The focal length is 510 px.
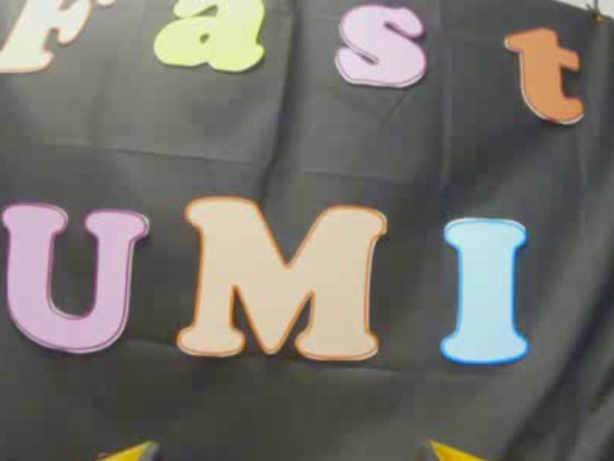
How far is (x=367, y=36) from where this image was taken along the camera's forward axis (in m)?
1.035

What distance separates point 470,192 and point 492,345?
352mm

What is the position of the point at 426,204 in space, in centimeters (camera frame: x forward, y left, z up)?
(97.7, -23.3, 5.9)

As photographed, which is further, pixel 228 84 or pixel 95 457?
pixel 228 84

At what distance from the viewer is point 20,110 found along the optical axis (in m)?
0.959

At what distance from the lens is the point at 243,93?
3.300 feet

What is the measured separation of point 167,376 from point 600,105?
3.845 ft

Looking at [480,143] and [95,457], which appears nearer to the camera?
[95,457]

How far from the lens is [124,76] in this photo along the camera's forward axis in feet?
3.247

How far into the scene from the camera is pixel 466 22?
3.477 ft

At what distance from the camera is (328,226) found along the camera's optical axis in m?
0.958

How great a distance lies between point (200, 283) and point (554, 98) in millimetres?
905

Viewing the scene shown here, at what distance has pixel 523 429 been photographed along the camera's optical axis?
864mm

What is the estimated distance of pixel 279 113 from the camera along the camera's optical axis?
0.996m

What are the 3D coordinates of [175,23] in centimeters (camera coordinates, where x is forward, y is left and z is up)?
(102.0, 28.9, 53.1)

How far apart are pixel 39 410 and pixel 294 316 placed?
1.839 feet

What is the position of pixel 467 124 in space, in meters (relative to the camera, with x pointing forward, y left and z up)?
(1.007, -0.336, 0.257)

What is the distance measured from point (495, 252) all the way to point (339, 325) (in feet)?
1.143

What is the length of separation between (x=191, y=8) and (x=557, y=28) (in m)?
0.891

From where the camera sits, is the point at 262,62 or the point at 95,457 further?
the point at 262,62

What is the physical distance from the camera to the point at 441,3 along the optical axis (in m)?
1.067
